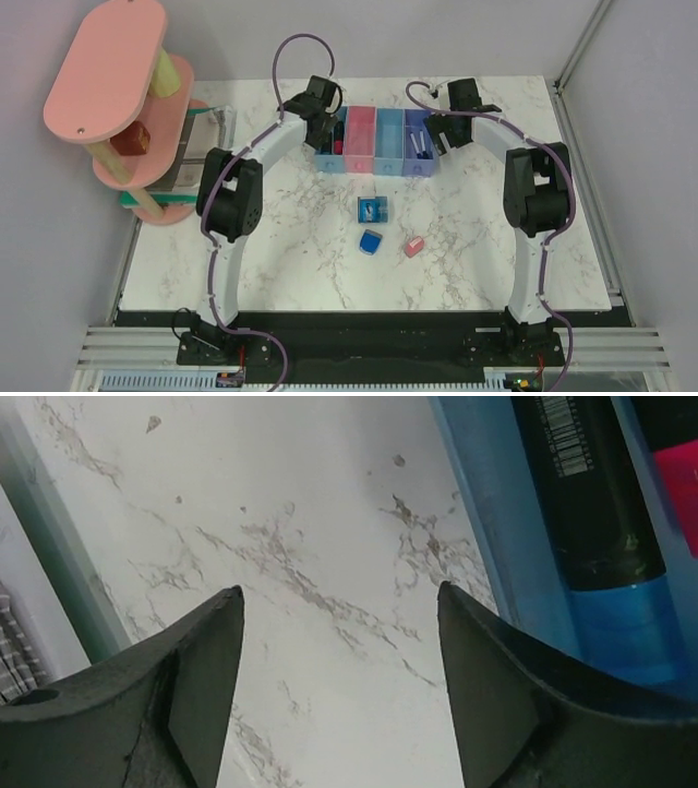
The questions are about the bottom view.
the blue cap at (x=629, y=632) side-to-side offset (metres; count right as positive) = 0.08
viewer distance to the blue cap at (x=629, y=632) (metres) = 0.15
